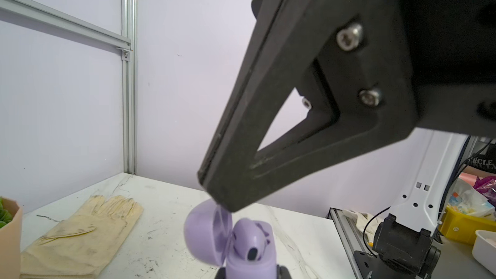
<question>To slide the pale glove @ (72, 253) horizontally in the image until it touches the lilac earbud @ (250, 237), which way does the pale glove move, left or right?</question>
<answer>Right.</answer>
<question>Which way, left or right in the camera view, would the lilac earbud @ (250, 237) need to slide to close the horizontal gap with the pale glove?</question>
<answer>Left.</answer>
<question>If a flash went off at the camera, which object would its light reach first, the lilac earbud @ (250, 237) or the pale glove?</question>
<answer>The lilac earbud.</answer>
